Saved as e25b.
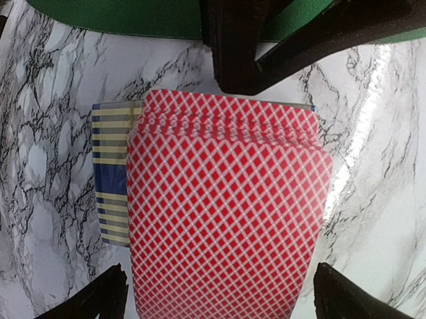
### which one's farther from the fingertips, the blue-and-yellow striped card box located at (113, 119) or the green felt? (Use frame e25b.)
green felt

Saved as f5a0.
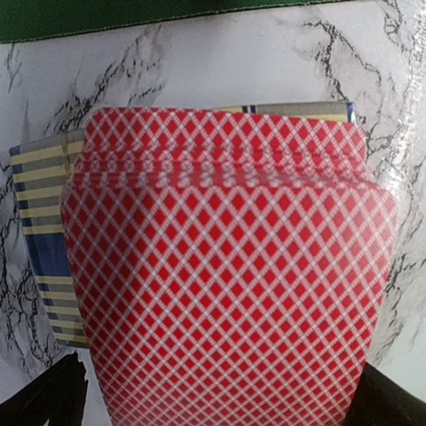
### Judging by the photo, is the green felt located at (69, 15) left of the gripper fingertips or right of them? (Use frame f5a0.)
left

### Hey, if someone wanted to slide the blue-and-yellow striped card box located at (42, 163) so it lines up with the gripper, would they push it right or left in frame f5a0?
right

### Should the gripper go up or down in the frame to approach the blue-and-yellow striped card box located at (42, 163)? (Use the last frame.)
up

